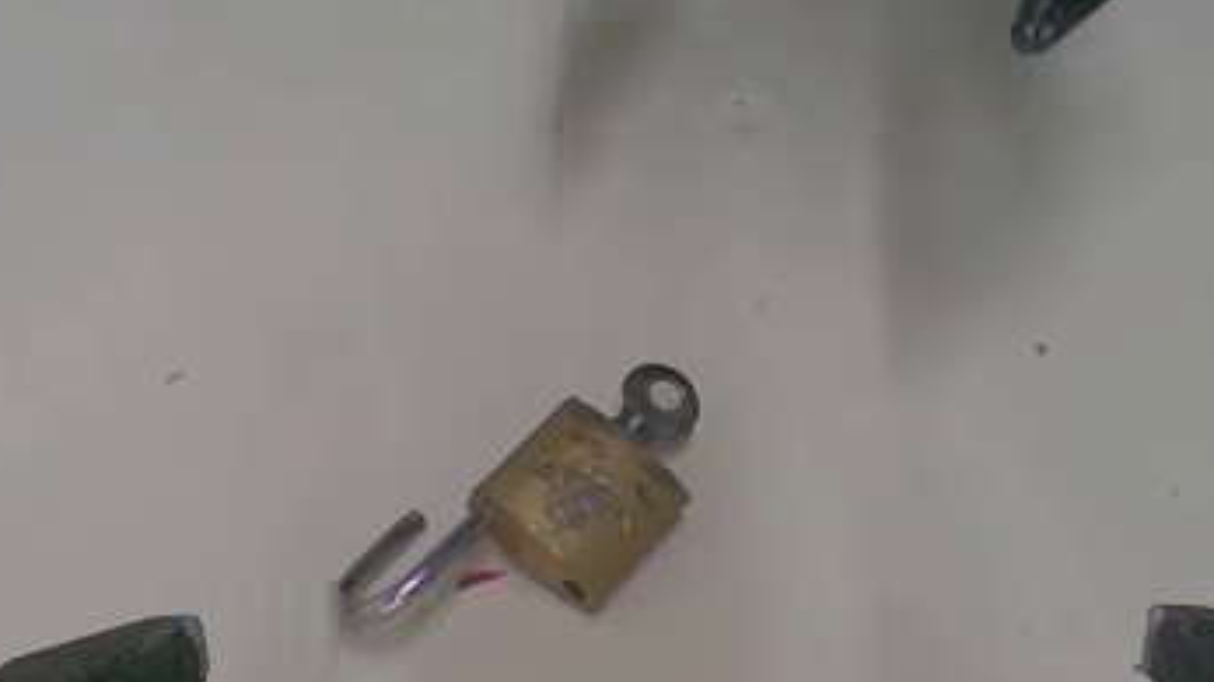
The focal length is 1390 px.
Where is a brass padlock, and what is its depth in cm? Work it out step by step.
Position in the image: (582, 498)
Edges: (494, 470), (593, 609)
Size in pixels = sqrt((593 - 494)^2 + (609 - 470)^2) = 171 px
Actual size: about 2.4 cm
Distance from the camera = focal length * actual size / size in pixels = 1390 * 2.4 / 171 = 19.5 cm
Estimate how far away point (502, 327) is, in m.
0.223
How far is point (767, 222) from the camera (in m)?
0.231
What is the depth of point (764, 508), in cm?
19.7
